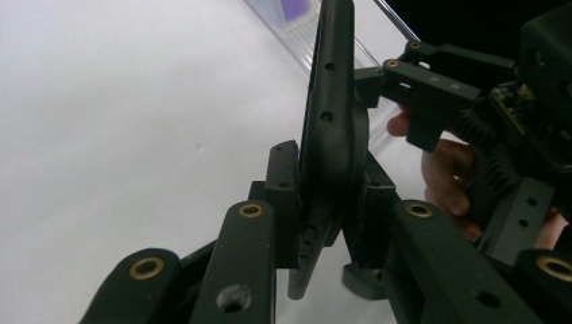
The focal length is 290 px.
Measure the case at 331,135 to the spot at 312,26, straight line. Answer in a sentence. Answer: My estimate is 33.4 centimeters.
Camera-to-case at 331,135 range? Answer in a sentence. Answer: It's 7.6 centimeters away.
Please report the distance between the lens and the spot at 514,195. Answer in a sentence. Answer: Its depth is about 11.6 centimeters.
what is distance of the spot at 312,26 to the camera
Answer in a sentence. Answer: I'd say 36.7 centimeters.
How far does the spot at 209,49 lie from the point of view of this shot? Tell me briefly. Answer: Roughly 28.8 centimeters from the viewpoint.
Range to the spot at 293,222? Tell me briefly. Answer: 7.7 centimeters, roughly.
